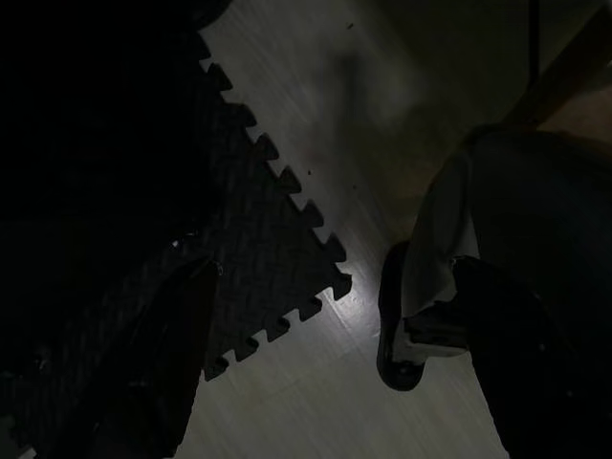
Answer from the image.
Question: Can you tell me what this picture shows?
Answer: It is a dim view looking down at a pale floor with a dark, jagged-edged mat on the left, a person's shoe and trouser leg on the right, and dark gripper fingers at the edges.

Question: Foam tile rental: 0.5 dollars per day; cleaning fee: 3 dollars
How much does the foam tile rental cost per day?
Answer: The foam tile rental costs 0.5 dollars per day.

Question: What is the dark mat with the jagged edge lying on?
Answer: A pale floor

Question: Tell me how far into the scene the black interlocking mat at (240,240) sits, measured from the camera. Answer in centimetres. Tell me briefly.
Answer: Close to 57.0 cm.

